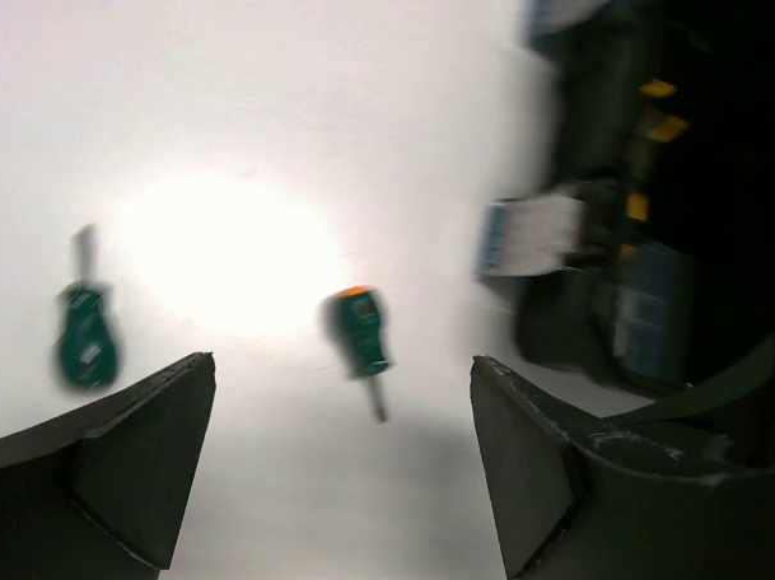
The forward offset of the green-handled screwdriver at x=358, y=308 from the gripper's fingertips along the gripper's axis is 129 millimeters.
